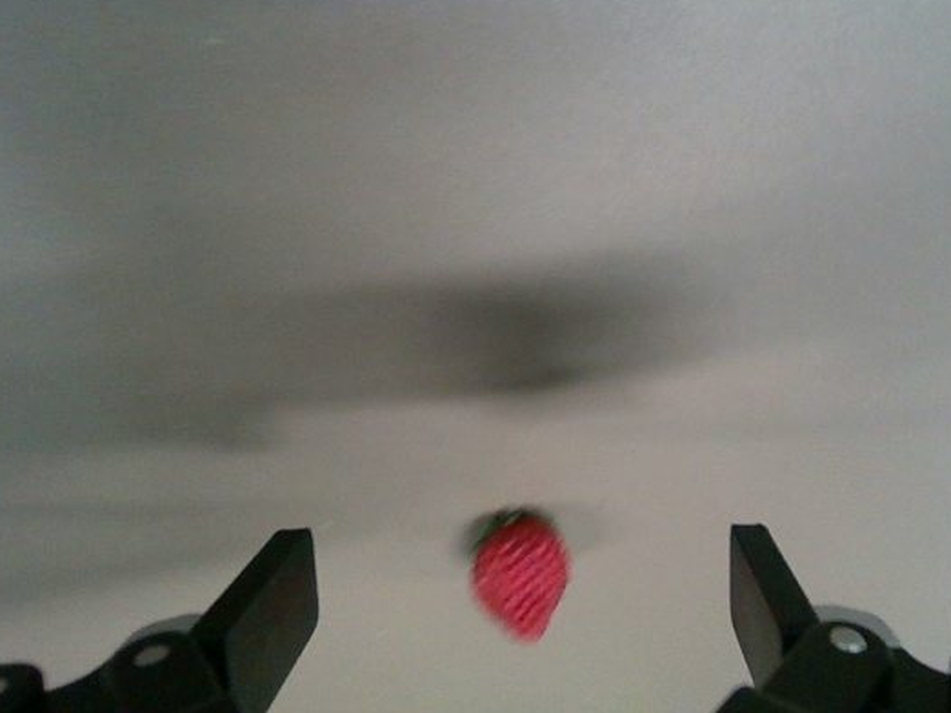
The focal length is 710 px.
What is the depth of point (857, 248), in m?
0.189
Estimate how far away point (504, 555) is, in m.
0.218
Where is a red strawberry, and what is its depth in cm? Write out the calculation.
Pixel: (522, 561)
Edge pixels: (476, 550), (562, 593)
Span in the image = sqrt((562 - 476)^2 + (593 - 550)^2) = 96 px
True span: about 3.0 cm
Depth = focal length * true span / span in the image = 710 * 3.0 / 96 = 22.2 cm
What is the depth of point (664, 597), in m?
0.265
